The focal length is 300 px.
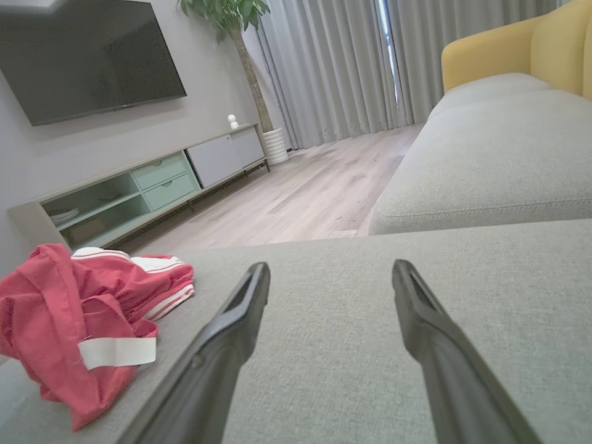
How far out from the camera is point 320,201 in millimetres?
1847

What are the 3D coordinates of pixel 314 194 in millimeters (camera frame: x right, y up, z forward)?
(121, 177, 2013)

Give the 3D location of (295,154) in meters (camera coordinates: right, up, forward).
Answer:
(-0.004, 0.815, 3.805)

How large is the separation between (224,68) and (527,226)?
3516mm

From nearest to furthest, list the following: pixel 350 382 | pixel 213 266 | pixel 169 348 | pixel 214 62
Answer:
pixel 350 382 < pixel 169 348 < pixel 213 266 < pixel 214 62

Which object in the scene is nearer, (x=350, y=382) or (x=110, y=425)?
(x=350, y=382)

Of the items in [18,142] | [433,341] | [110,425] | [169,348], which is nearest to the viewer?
[433,341]

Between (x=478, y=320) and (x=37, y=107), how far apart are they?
2.383 metres

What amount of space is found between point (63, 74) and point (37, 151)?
0.490 m

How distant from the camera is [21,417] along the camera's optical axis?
29.3 centimetres

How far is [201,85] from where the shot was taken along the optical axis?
302.6 centimetres

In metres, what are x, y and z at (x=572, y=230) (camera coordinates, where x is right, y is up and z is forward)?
(0.283, -0.007, 0.281)

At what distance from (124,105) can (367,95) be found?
239.0 cm

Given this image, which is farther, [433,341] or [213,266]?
[213,266]

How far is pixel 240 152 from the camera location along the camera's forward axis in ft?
9.403

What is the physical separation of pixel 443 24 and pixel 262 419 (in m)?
3.633

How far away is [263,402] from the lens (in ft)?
0.678

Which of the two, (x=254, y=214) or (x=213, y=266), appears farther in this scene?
(x=254, y=214)

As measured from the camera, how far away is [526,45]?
196.9cm

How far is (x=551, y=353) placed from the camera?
0.163 meters

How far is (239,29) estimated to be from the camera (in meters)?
3.173

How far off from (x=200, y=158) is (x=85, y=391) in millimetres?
2367

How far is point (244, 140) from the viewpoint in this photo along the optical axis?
2.922m
